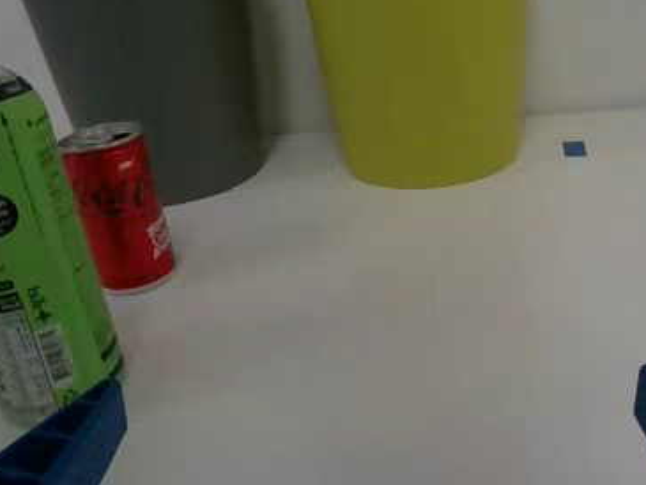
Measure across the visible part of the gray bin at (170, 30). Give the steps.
Actual size ≈ 16.3 cm
Opposite edges: (54, 76), (250, 52)
Size in pixels = √((250 − 54)² + (76 − 52)²) = 197 px
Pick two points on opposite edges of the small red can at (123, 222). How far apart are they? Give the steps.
Actual size ≈ 11.1 cm
Opposite edges: (97, 126), (141, 288)
Size in pixels = √((141 − 97)² + (288 − 126)²) = 168 px
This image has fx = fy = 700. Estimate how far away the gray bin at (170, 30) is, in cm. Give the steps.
Depth = focal length × actual size / size in pixels = 700 × 16.3 / 197 = 57.9 cm
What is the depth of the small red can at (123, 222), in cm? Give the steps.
Depth = focal length × actual size / size in pixels = 700 × 11.1 / 168 = 46.2 cm
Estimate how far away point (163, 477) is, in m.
0.31
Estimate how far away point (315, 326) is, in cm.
40.5
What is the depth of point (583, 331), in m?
0.37
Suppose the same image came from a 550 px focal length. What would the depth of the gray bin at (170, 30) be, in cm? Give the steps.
Depth = focal length × actual size / size in pixels = 550 × 16.3 / 197 = 45.5 cm
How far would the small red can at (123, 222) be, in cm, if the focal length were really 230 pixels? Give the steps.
Depth = focal length × actual size / size in pixels = 230 × 11.1 / 168 = 15.2 cm
